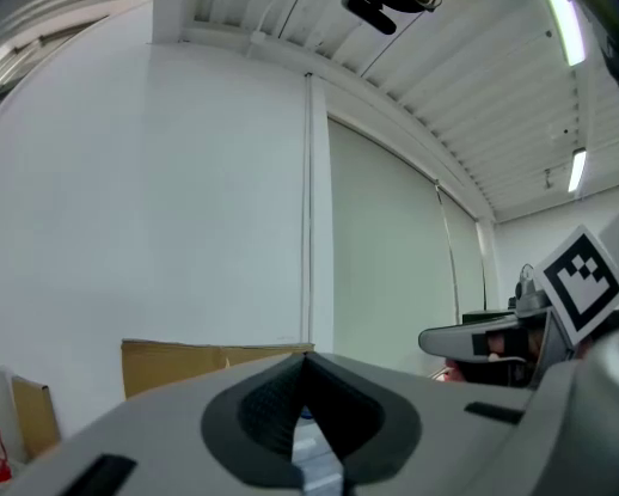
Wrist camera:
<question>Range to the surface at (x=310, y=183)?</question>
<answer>It's about 765mm away.</answer>
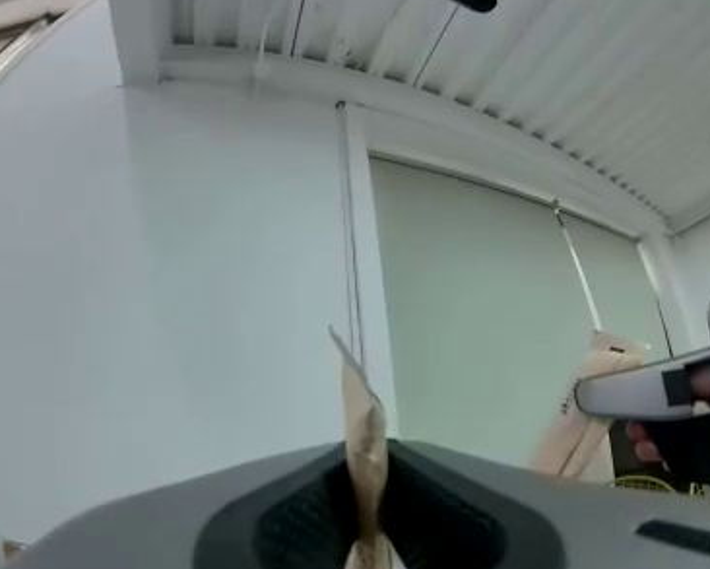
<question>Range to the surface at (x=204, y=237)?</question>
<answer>It's about 919mm away.</answer>
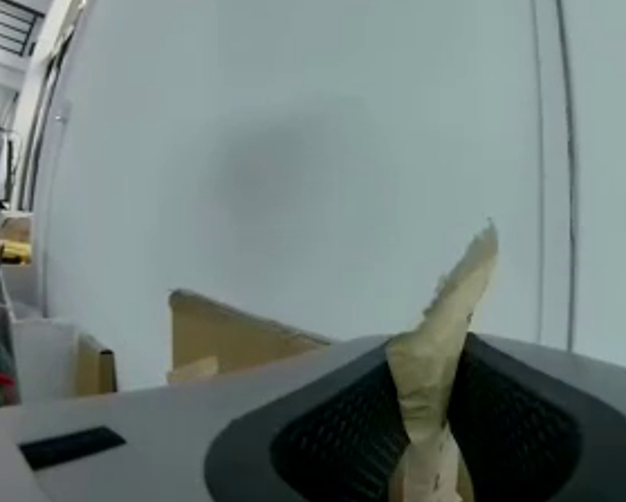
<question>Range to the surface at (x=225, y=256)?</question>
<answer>It's about 535mm away.</answer>
